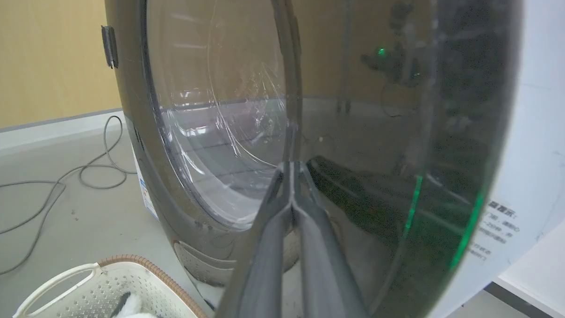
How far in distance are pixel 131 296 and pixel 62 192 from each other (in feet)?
1.61

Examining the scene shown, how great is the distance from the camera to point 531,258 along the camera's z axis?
0.55 meters

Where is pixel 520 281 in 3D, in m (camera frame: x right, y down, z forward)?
(0.652, 0.337, 0.579)

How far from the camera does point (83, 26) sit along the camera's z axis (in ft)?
2.50

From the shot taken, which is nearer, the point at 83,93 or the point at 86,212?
the point at 86,212

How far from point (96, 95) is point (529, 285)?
1565 mm

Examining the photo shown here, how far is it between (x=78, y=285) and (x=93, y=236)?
260mm

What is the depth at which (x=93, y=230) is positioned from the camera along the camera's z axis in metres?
0.59

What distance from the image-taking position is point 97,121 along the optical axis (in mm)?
949

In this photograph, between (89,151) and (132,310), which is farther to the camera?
(89,151)

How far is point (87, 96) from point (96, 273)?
2.627ft

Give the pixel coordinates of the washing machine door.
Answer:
(410, 129)

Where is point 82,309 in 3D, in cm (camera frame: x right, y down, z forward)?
(-34.5, 26.1, 38.4)

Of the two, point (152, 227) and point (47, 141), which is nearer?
point (152, 227)

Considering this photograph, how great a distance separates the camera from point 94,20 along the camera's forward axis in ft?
2.55

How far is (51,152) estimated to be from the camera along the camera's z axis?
2.595 ft

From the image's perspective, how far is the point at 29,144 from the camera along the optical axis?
800 mm

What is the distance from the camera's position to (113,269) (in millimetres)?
376
